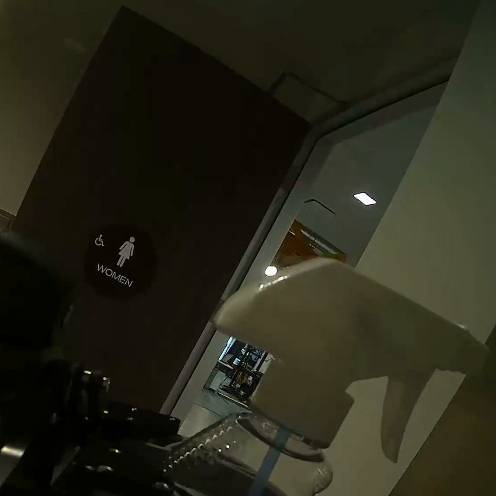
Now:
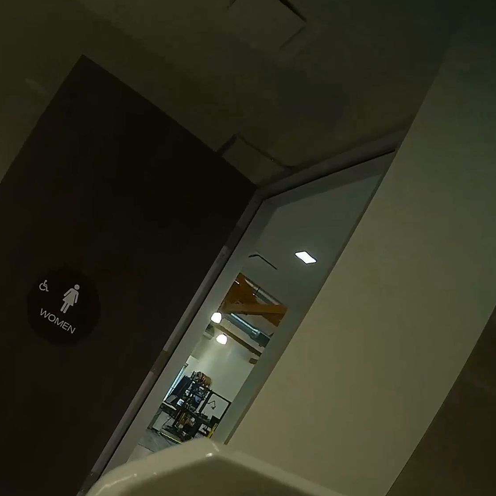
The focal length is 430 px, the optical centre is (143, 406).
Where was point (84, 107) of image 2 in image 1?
[127, 58]
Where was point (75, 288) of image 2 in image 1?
[131, 241]
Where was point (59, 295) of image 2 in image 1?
[115, 249]
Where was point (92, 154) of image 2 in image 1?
[138, 104]
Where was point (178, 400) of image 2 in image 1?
[234, 359]
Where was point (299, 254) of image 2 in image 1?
[357, 196]
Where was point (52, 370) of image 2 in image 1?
[111, 326]
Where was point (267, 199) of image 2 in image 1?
[321, 136]
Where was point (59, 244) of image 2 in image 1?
[111, 198]
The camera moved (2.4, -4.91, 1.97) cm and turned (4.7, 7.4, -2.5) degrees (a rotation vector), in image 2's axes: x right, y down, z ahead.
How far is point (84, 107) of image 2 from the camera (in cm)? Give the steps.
Same point in image 1: (127, 58)
Lens distortion: too large to triangulate
Depth by eye: about 154.1 cm
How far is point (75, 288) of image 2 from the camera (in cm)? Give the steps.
Same point in image 1: (131, 241)
Lens distortion: small
With the camera's turn undone = (131, 241) rotated by (-4.7, -7.4, 2.5) degrees = (82, 277)
Parallax in y = 277 - 288 = -11 px
Pixels from centre = 277 - 406 = -129 px
Depth = (focal length * move down - pixels from centre * move ahead) / parallax = (430 * (-4.91) - (-129) * 1.97) / (-11) = (-2111.3 - (-254.13)) / (-11) = -1857.17 / (-11) = 168.8 cm
